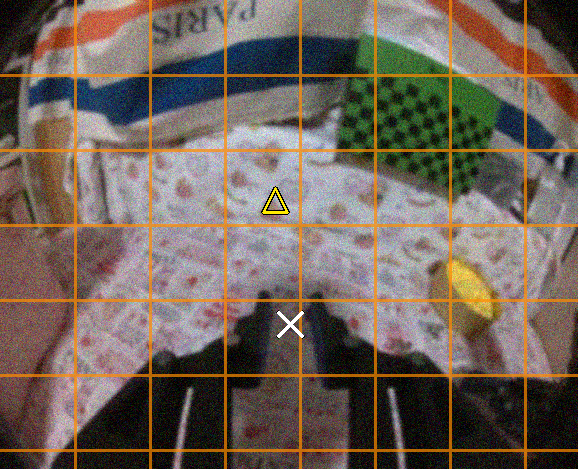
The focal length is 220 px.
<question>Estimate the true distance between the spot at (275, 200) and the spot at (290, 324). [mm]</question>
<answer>roughly 152 mm</answer>
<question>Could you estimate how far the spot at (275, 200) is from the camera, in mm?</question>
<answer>It's roughly 275 mm from the lens.</answer>
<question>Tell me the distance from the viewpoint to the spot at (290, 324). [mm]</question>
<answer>Maybe 193 mm.</answer>
